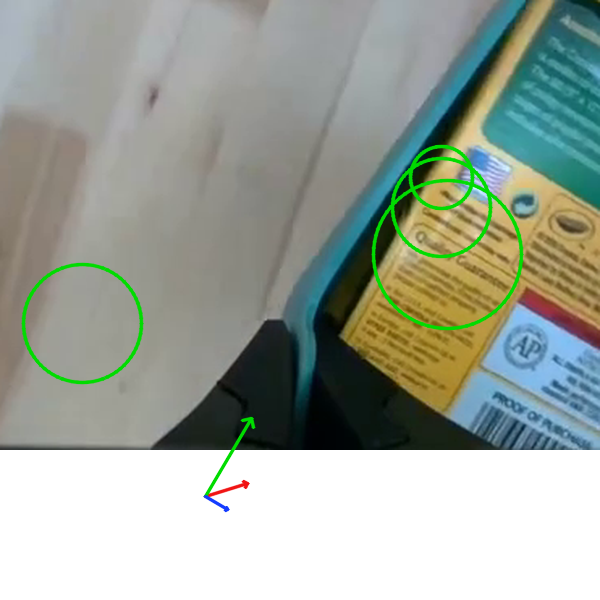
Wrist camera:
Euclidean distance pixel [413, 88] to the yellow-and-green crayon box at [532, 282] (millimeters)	155
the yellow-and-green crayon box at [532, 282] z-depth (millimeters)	116
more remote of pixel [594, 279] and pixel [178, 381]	pixel [178, 381]
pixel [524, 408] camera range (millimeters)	114
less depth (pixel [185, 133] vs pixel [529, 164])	pixel [529, 164]
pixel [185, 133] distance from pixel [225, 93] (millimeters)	25
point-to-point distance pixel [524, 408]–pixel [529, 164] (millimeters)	51
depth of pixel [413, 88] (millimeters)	251
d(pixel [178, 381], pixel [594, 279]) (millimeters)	170
